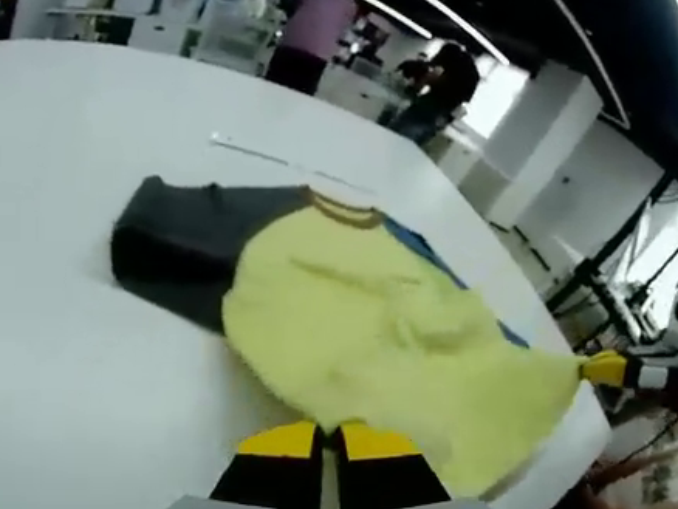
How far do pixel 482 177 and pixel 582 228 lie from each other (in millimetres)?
1730

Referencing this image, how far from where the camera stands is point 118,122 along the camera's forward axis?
0.383m

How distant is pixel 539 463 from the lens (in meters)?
0.280

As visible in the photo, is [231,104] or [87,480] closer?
[87,480]

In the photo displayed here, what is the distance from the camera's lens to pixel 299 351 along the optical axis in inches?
9.48

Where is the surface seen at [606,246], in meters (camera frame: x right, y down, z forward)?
(0.759, -0.043, 0.706)

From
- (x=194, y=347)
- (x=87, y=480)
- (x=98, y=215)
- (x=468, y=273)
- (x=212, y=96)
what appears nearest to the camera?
(x=87, y=480)

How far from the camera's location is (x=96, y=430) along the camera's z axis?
133 millimetres

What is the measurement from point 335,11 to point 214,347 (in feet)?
7.157

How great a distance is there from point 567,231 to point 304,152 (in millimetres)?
4841

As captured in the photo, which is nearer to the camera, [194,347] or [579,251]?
[194,347]

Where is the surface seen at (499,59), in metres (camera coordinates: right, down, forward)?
(2.874, -3.562, 4.636)

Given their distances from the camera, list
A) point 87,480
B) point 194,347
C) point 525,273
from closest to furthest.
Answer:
1. point 87,480
2. point 194,347
3. point 525,273

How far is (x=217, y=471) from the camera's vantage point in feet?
0.511

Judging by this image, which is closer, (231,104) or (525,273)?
(231,104)

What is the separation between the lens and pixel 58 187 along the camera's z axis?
244 mm

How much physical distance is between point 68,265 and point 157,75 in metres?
0.627

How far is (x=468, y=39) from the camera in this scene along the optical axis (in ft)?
16.047

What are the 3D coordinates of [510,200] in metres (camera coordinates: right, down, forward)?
(2.316, -0.774, 4.001)

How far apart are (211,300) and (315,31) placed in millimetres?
2024

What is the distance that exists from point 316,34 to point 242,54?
21.18 inches

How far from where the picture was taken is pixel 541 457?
0.289 metres

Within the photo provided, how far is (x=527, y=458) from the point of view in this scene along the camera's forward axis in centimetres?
27.6
